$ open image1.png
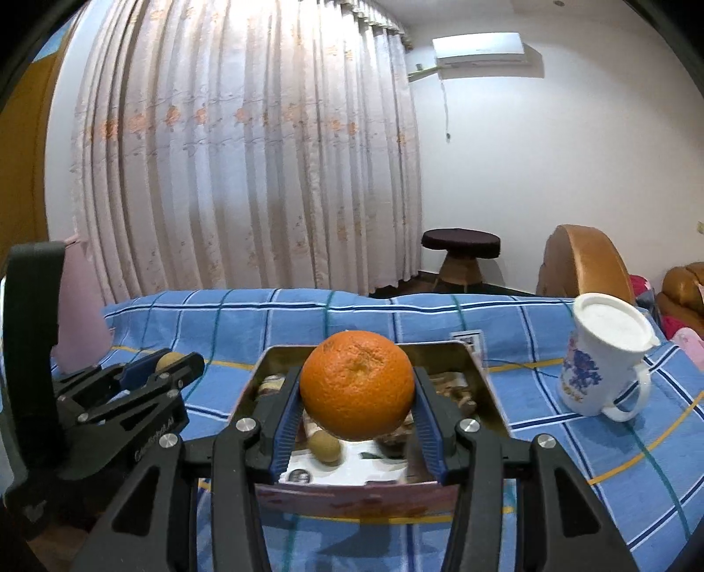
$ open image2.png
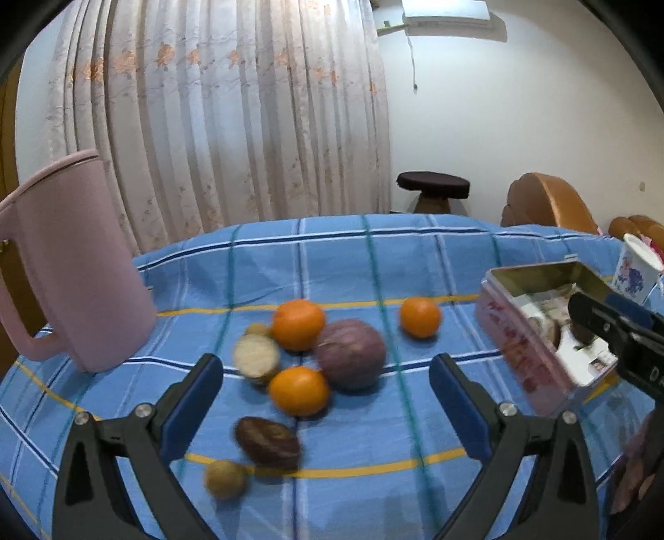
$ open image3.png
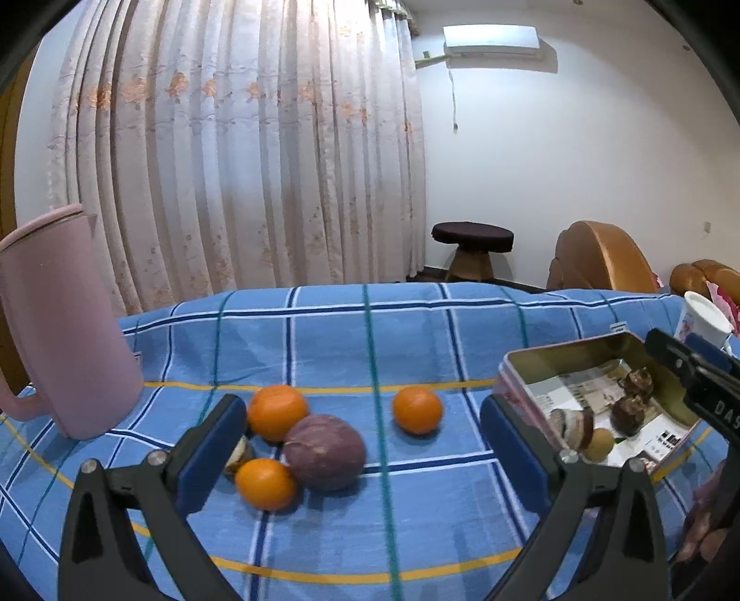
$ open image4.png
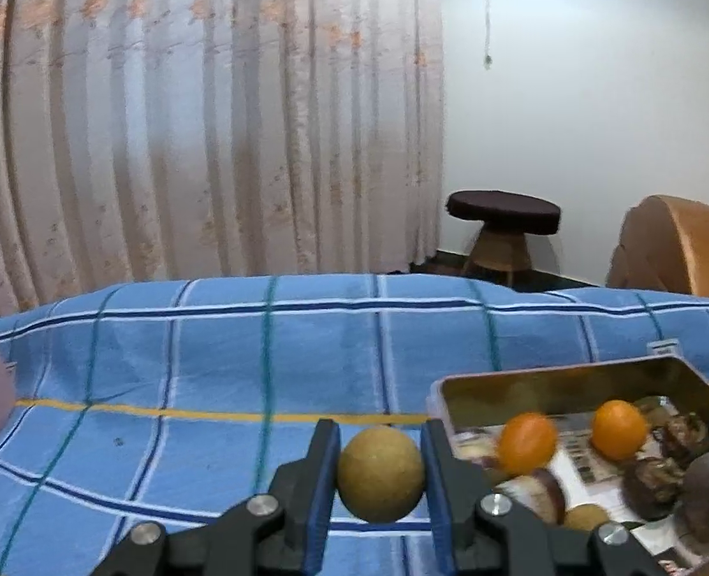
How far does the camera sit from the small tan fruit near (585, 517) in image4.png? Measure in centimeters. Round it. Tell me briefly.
Roughly 14 centimeters from the viewpoint.
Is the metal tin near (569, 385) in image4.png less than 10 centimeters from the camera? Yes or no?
no
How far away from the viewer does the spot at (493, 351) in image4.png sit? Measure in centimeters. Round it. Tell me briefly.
25 centimeters or so.
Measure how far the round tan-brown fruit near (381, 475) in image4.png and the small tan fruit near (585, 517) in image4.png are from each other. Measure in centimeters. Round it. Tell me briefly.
It comes to 12 centimeters.
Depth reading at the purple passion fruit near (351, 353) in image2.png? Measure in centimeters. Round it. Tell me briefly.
15 centimeters from the camera.
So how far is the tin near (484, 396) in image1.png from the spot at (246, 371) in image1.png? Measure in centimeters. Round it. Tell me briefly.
roughly 26 centimeters
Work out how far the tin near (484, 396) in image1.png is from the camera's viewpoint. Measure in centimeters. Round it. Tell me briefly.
The depth is 19 centimeters.
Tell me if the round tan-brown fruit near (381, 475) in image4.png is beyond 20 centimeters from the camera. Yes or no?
no
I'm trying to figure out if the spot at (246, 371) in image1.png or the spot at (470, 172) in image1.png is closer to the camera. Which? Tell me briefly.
The spot at (246, 371) in image1.png, by the look of it.
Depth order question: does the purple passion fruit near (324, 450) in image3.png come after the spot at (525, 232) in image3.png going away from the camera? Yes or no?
no
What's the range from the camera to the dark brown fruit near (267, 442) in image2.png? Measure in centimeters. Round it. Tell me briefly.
That's 12 centimeters.
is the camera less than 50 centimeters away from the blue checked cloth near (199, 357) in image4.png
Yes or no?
yes
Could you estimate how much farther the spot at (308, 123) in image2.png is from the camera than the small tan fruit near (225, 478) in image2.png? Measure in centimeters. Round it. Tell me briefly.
Around 111 centimeters, I think.
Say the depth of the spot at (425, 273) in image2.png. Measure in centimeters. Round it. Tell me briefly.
Around 26 centimeters.
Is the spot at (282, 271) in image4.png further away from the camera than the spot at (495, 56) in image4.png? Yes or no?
no
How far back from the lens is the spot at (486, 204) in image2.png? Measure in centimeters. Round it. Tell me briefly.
About 203 centimeters.
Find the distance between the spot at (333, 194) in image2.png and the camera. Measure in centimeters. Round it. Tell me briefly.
The depth is 162 centimeters.
